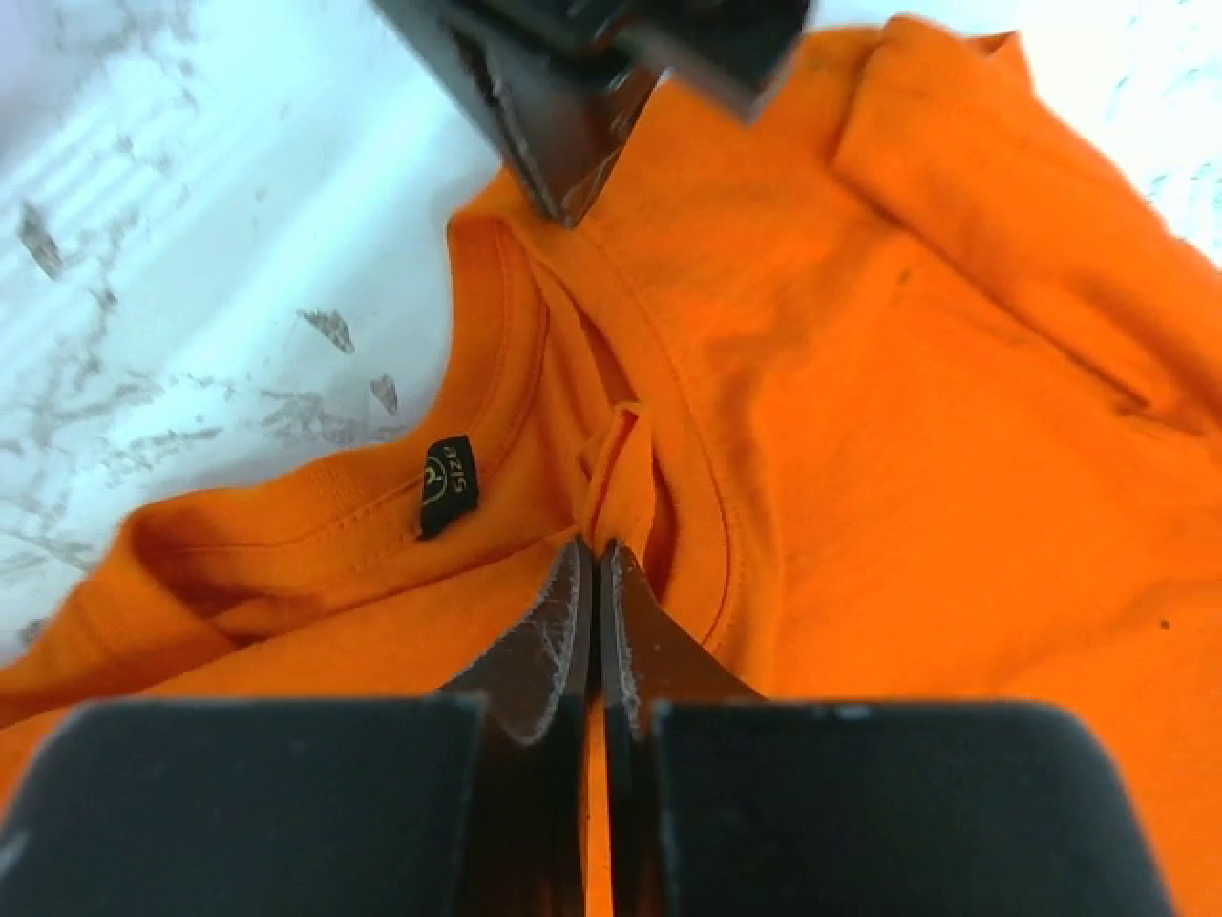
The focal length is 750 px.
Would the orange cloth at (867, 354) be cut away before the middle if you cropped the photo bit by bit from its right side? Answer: yes
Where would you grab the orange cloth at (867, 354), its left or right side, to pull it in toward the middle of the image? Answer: left
